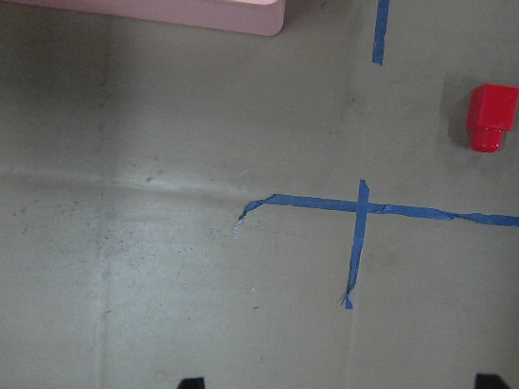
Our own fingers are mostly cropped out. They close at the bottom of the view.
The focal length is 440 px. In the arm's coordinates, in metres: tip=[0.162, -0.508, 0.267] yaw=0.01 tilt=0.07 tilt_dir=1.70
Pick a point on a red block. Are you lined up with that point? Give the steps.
Red block: at (492, 115)
Going straight down, the gripper lands at: (320, 273)
Gap right in the image ≈ 0.152 m
Gap up in the image ≈ 0.141 m
Image right, in the arm's axes = (cos(yaw), sin(yaw)) = (cos(0.01), sin(0.01)) = (1.000, 0.010)
Image up, in the arm's axes = (-sin(yaw), cos(yaw)) = (-0.010, 1.000)
Move = gap right × image right + gap up × image up = 0.152 × (1.000, 0.010) + 0.141 × (-0.010, 1.000) = (0.151, 0.143) m
New position = tip + move = (0.162, -0.508) + (0.151, 0.143) = (0.313, -0.365) m
Length of the move = √(0.151² + 0.143²) = 0.208 m
Lined up (within 0.02 m)? 0.208 ≥ 0.02, so no
